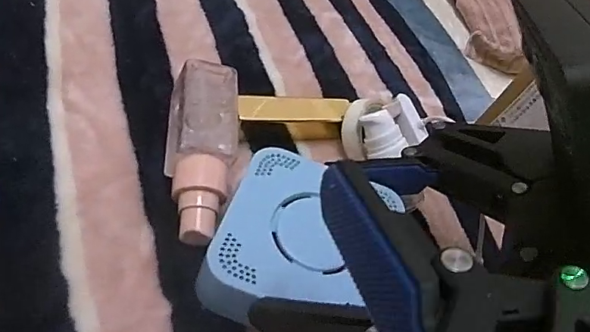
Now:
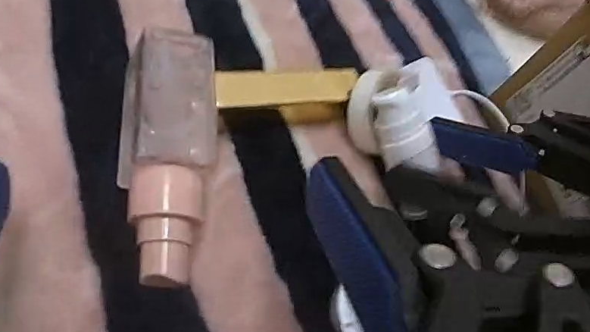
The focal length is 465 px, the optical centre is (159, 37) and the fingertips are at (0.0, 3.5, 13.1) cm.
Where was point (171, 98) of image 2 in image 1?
[205, 110]
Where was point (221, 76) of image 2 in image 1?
[243, 98]
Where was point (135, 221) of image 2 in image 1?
[178, 194]
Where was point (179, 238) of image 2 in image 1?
[209, 206]
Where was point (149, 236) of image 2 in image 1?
[187, 203]
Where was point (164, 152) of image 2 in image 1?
[200, 145]
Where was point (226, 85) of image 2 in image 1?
[246, 104]
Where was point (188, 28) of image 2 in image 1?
[218, 62]
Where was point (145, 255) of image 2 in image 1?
[184, 217]
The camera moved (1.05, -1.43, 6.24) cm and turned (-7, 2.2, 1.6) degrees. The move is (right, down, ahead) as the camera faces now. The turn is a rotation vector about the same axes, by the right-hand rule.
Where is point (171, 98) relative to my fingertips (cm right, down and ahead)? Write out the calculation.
Match in image 1: (205, 110)
Lens distortion: small
With the camera's turn undone = (205, 110) rotated by (7, -2.2, -1.6) degrees = (188, 51)
Parallax in y = 51 - 98 = -47 px
Pixels from centre = 51 - 37 = 14 px
Depth = (focal length · move down - pixels from centre · move ahead) / parallax = (465 · (-1.43) - 14 · 6.24) / (-47) = (-664.95 - 87.36) / (-47) = -752.31 / (-47) = 16.0 cm
Right of the camera = (x - centre x) · depth / focal length = (171 - 159) · 16.0 / 465 = 0.4 cm
Down from the camera = (y - centre y) · depth / focal length = (98 - 37) · 16.0 / 465 = 2.1 cm
Offset = (right, down, depth) - fingertips = (0.4, 2.1, 16.0) - (0.0, 3.5, 13.1) = (0.4, -1.4, 2.9) cm
Would closing now pinch that exact spot? no
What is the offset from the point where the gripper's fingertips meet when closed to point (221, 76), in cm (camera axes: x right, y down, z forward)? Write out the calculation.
Match in image 1: (243, 98)
Lens distortion: small
With the camera's turn undone = (243, 98) rotated by (7, -2.2, -1.6) degrees = (225, 39)
Parallax in y = 39 - 76 = -37 px
Pixels from centre = 39 - 37 = 2 px
Depth = (focal length · move down - pixels from centre · move ahead) / parallax = (465 · (-1.43) - 2 · 6.24) / (-37) = (-664.95 - 12.48) / (-37) = -677.43 / (-37) = 18.3 cm
Right of the camera = (x - centre x) · depth / focal length = (221 - 159) · 18.3 / 465 = 2.4 cm
Down from the camera = (y - centre y) · depth / focal length = (76 - 37) · 18.3 / 465 = 1.5 cm
Offset = (right, down, depth) - fingertips = (2.4, 1.5, 18.3) - (0.0, 3.5, 13.1) = (2.4, -2.0, 5.2) cm
Would closing now pinch that exact spot? no
